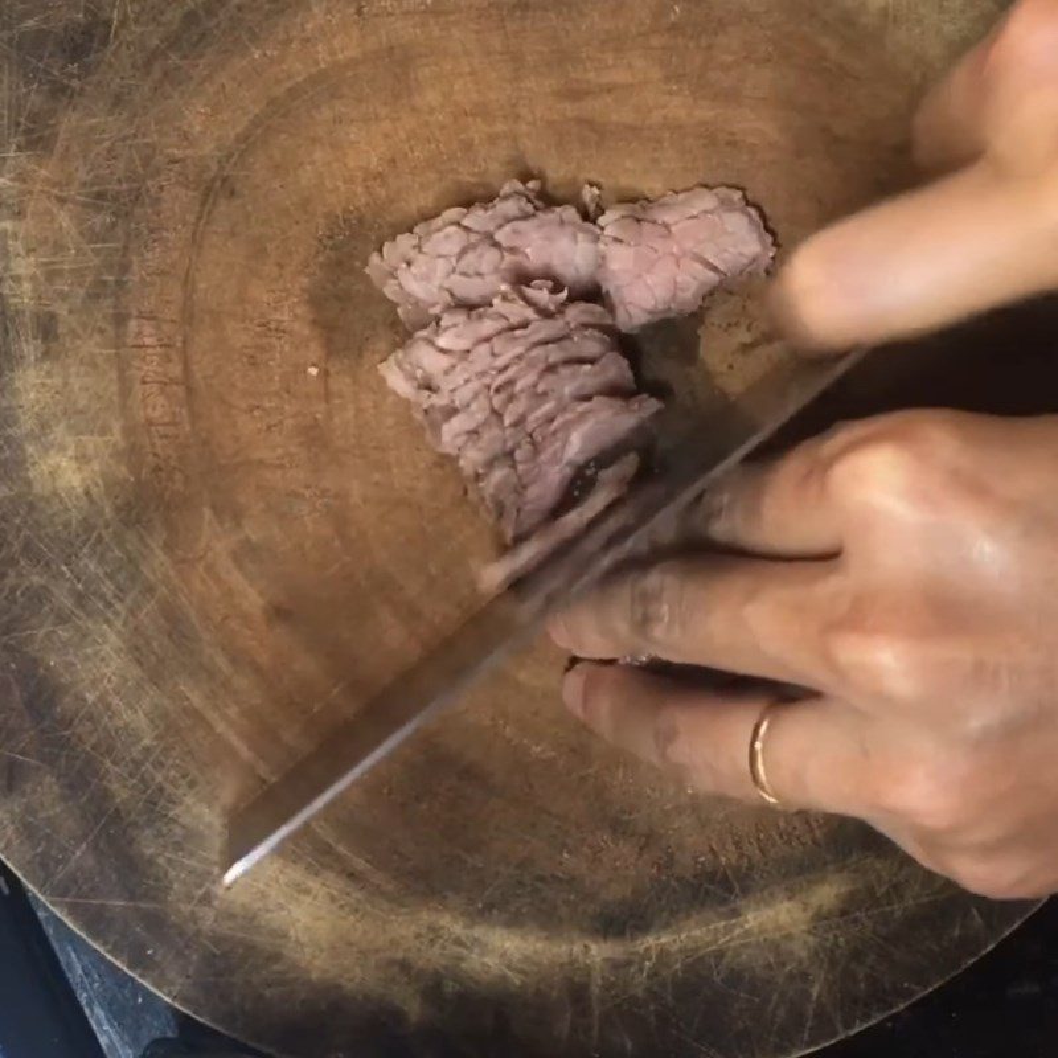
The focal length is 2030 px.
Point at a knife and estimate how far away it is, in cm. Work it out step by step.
Position in the image: (530, 602)
Endpoints: (224, 861), (858, 353)
Size in the image = √((858 - 224)² + (861 - 353)²) = 812 px
True size ≈ 16.4 cm
Distance from the camera = focal length · true size / size in the image = 2030 · 16.4 / 812 = 41.0 cm
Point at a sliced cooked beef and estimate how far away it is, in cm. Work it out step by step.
Position in the image: (550, 340)
Endpoints: (483, 582), (693, 189)
Size in the image = √((693 - 483)² + (582 - 189)²) = 446 px
True size ≈ 9.3 cm
Distance from the camera = focal length · true size / size in the image = 2030 · 9.3 / 446 = 42.3 cm
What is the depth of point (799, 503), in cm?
37.3
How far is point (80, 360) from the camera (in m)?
0.406
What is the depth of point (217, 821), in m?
0.414
